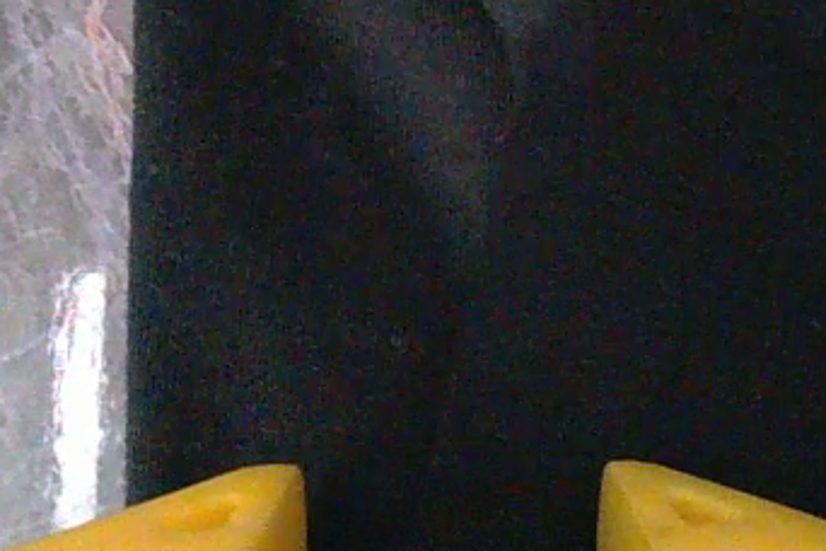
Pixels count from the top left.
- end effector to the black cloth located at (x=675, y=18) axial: 1.3 inches.
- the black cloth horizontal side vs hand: Right.
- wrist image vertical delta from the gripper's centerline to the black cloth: 1.6 inches up.
